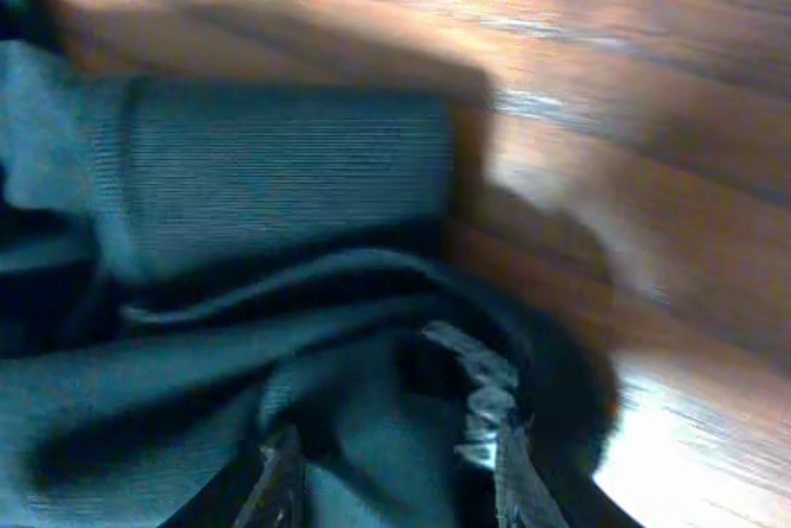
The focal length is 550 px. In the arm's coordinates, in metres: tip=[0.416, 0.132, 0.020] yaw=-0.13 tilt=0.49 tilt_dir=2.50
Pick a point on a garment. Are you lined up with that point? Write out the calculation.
Garment: at (157, 285)
Where the gripper would land: (413, 432)
Gap right in the picture ≈ -0.065 m
Gap up in the picture ≈ 0.021 m
Picture right, in the arm's axes = (cos(yaw), sin(yaw)) = (cos(-0.13), sin(-0.13)) = (0.992, -0.130)
Picture up, in the arm's axes = (-sin(yaw), cos(yaw)) = (0.130, 0.992)
Move = gap right × picture right + gap up × picture up = -0.065 × (0.992, -0.130) + 0.021 × (0.130, 0.992) = (-0.062, 0.029) m
New position = tip + move = (0.416, 0.132) + (-0.062, 0.029) = (0.354, 0.161) m
Distance to move = √((-0.062)² + 0.029²) = 0.068 m
Lined up (within 0.02 m)? 0.068 ≥ 0.02, so no
